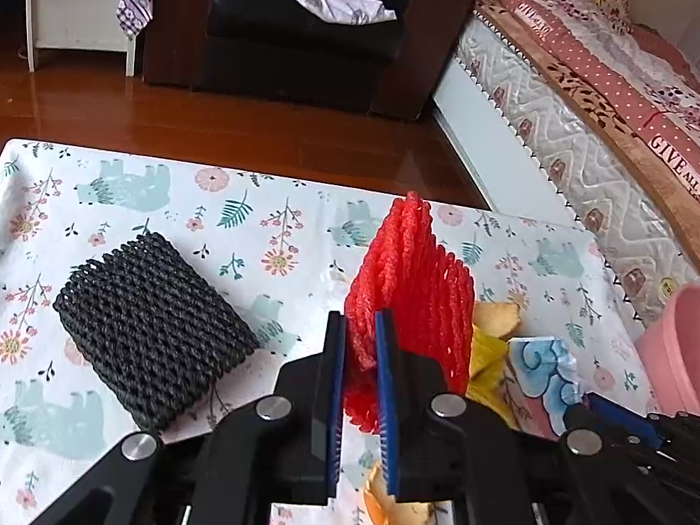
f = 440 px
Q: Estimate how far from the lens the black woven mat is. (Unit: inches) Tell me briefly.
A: The black woven mat has a depth from the camera of 7.7 inches.
